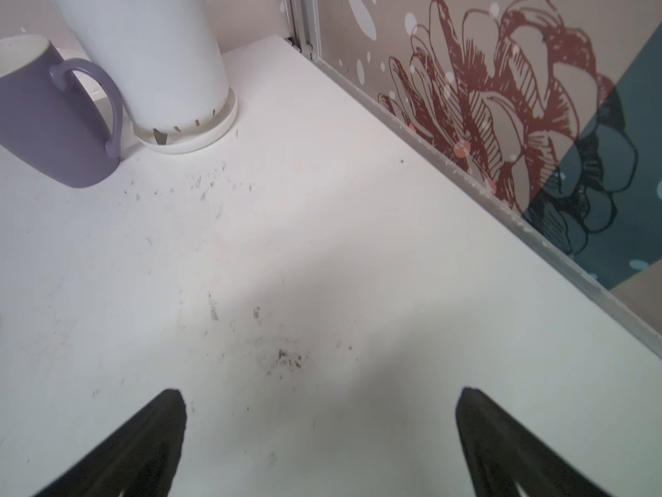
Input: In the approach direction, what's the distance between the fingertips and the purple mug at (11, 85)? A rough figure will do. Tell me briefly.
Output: I'd say 163 mm.
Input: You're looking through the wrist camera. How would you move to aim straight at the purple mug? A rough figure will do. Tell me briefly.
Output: It needs 222 mm left and 96 mm up.
